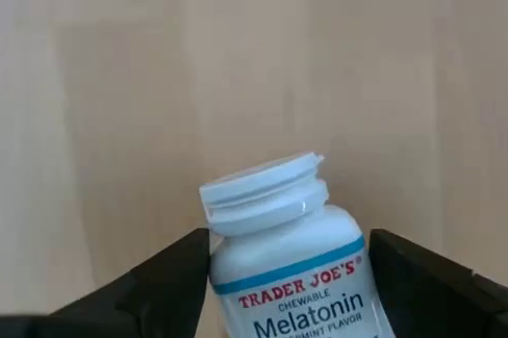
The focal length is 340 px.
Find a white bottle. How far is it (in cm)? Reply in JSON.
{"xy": [291, 280], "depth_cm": 8.8}
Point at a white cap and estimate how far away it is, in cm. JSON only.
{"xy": [261, 197], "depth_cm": 9.1}
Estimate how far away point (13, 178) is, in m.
0.127
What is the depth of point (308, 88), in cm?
13.0
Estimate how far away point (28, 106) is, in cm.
12.5
